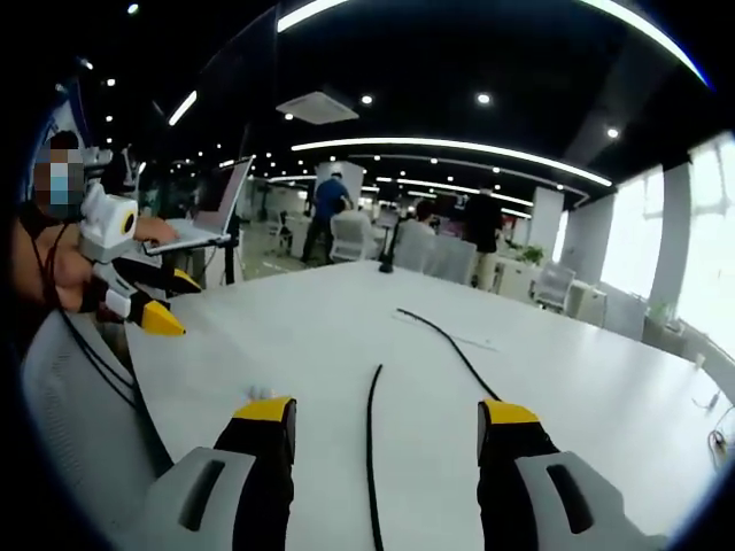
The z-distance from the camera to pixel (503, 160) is 446.9 cm.
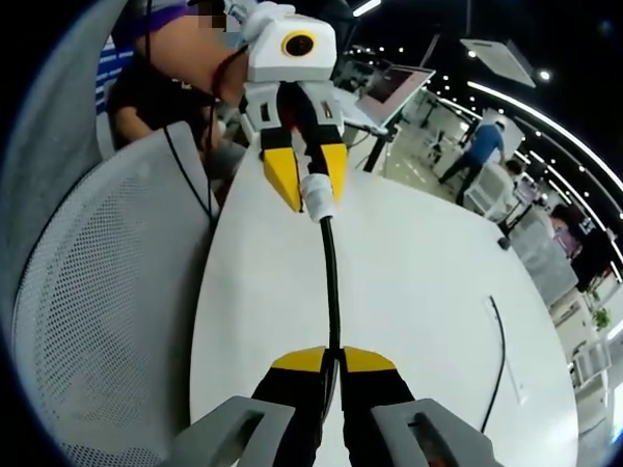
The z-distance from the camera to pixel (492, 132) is 208.3 cm.
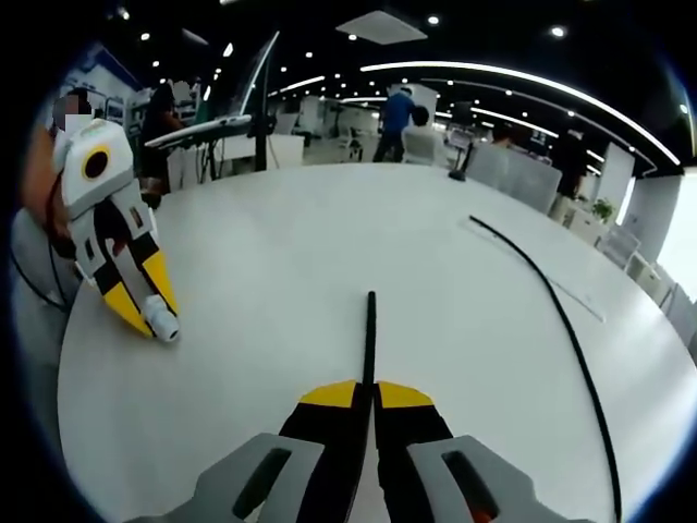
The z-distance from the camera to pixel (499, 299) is 20.7 cm.
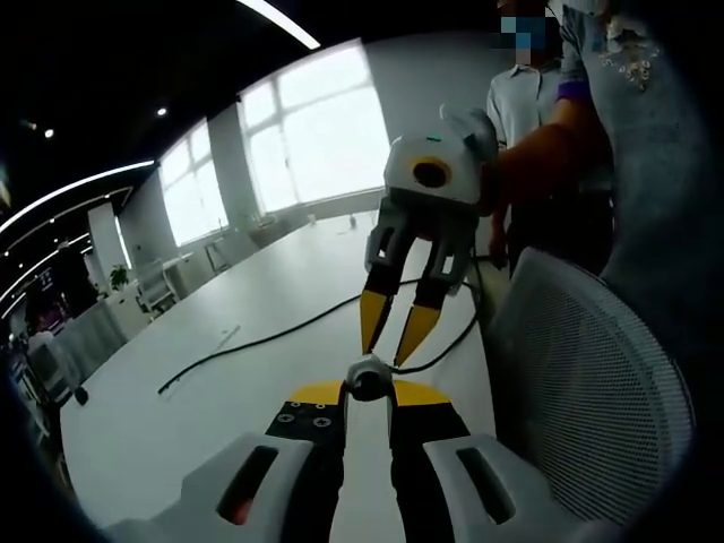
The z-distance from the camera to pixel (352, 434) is 25.0 cm.
